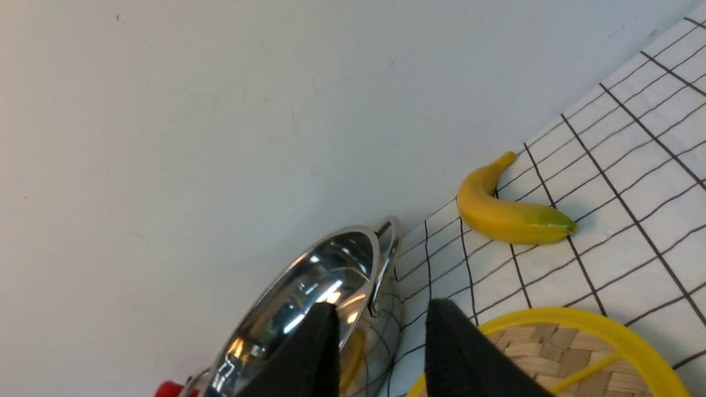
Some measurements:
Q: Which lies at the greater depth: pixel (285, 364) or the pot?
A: pot
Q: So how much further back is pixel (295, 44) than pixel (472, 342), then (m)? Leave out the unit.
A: 0.418
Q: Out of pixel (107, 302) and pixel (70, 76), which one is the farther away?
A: pixel (107, 302)
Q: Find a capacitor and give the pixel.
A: not visible
